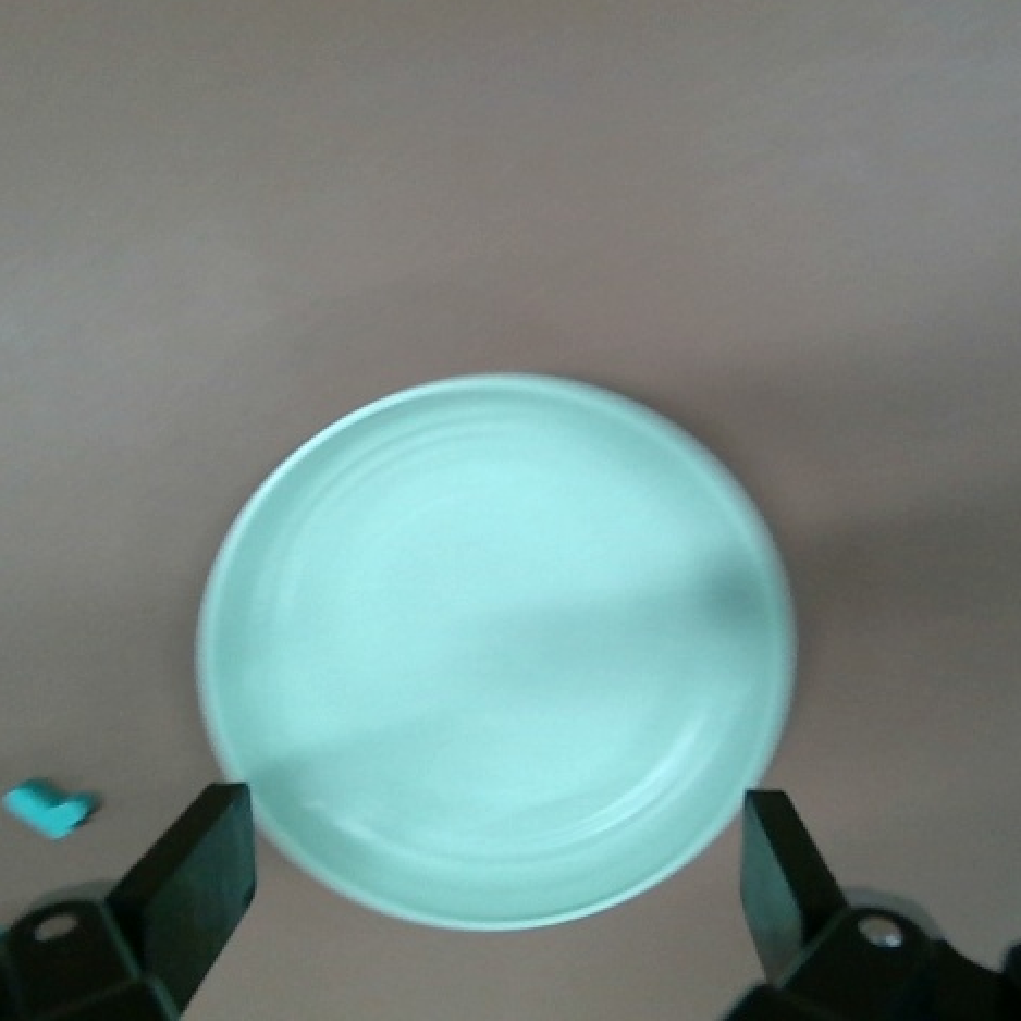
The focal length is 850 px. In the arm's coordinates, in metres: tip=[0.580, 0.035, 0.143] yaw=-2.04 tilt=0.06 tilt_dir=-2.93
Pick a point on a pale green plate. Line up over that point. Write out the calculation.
Pale green plate: pixel (495, 634)
Spot straight below the gripper: (512, 606)
Offset right in the picture ≈ -0.007 m
Offset up in the picture ≈ -0.010 m
Picture right, in the arm's axes = (cos(yaw), sin(yaw)) = (cos(-2.04), sin(-2.04)) = (-0.452, -0.892)
Picture up, in the arm's axes = (-sin(yaw), cos(yaw)) = (0.892, -0.452)
Move = offset right * picture right + offset up * picture up = -0.007 * (-0.452, -0.892) + (-0.010) * (0.892, -0.452) = (-0.006, 0.011) m
Goal = tip + move = (0.580, 0.035) + (-0.006, 0.011) = (0.574, 0.046) m
Distance to move = sqrt((-0.006)^2 + 0.011^2) = 0.013 m
Lined up already (within 0.02 m)? 0.013 < 0.02, so yes
